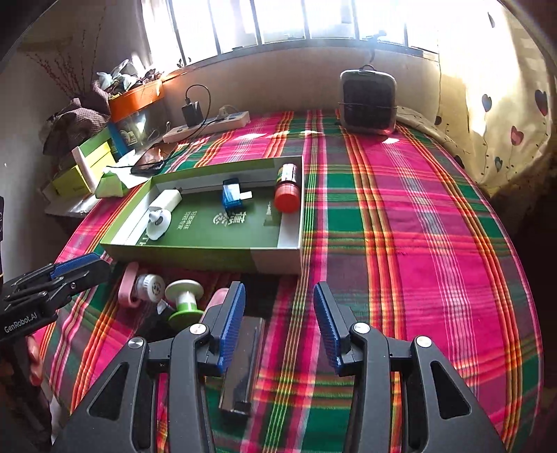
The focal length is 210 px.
The plaid cloth at [407, 244] — depth (m)? Number only. 0.183
Estimate the red cap's real width, not how big it looks in the image. Use m. Number only. 0.026
If you stretched a string from the plaid cloth at [407, 244] straight to the red cap at [287, 194], how long would it be (m)? Number only. 0.131
In this picture, how far from the camera is the red cap (m)? Number only. 0.213
